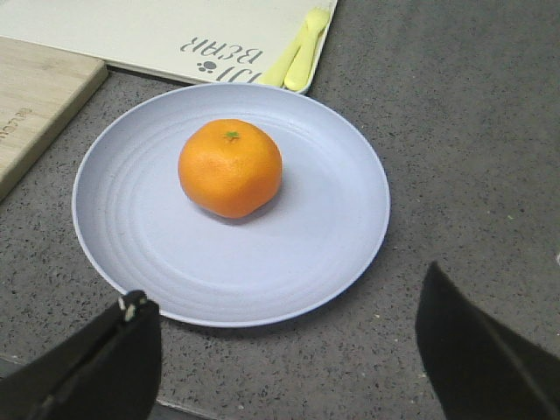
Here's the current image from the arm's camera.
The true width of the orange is 75 millimeters.
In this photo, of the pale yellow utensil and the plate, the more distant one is the pale yellow utensil.
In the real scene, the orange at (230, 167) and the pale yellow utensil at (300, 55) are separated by 219 millimeters, point to point.
